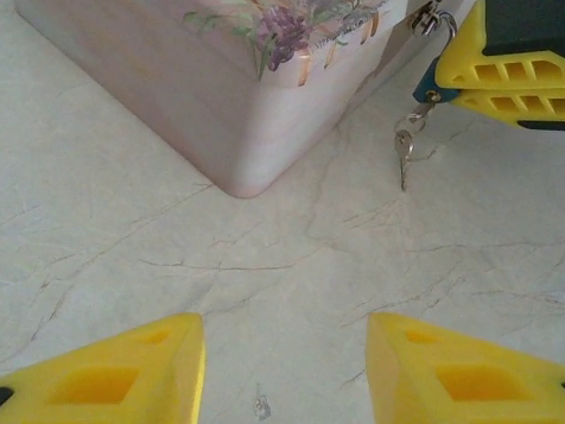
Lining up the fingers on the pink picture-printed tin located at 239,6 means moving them 1.5 cm to the left and 5.1 cm up.
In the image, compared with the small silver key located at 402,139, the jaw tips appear lower.
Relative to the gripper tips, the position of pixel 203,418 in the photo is lower.
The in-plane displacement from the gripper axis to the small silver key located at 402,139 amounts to 6.1 cm to the right and 2.2 cm down.
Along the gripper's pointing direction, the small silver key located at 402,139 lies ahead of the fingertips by 15.0 cm.
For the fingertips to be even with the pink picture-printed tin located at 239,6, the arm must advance 9.3 cm.
